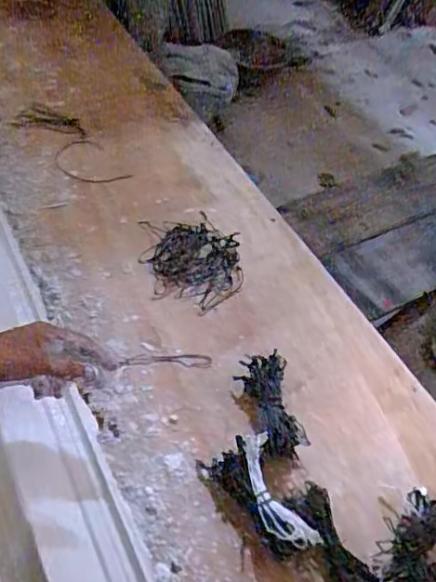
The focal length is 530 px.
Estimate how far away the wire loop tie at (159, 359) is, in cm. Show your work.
Opposite edges: (120, 361), (212, 361)
Real span: about 12.8 cm
Apparent span = 212 - 120 = 92 px
Depth = focal length * real span / apparent span = 530 * 12.8 / 92 = 73.7 cm
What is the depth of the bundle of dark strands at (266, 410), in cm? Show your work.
Opposite edges: (256, 355), (286, 458)
Real span: about 13.4 cm
Apparent span = sqrt((286 - 256)^2 + (458 - 355)^2) = 107 px
Depth = focal length * real span / apparent span = 530 * 13.4 / 107 = 66.4 cm
